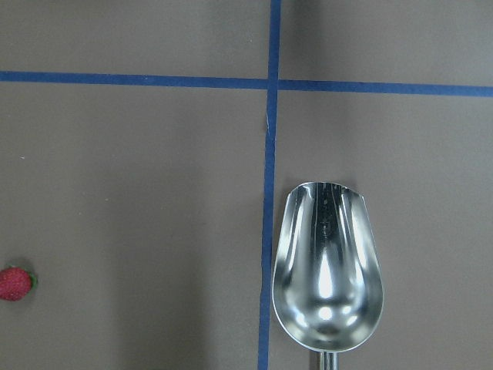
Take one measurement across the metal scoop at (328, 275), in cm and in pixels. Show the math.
Actual size ≈ 10.1 cm
Endpoints: (273, 275), (380, 275)
Size in the image = 380 − 273 = 107 px
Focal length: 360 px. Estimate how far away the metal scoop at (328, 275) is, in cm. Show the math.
Depth = focal length × actual size / size in the image = 360 × 10.1 / 107 = 34.0 cm
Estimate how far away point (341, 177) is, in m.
0.35
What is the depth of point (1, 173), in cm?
34.8
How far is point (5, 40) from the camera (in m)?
0.35
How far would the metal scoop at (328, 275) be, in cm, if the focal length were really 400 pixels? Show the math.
Depth = focal length × actual size / size in the image = 400 × 10.1 / 107 = 37.8 cm
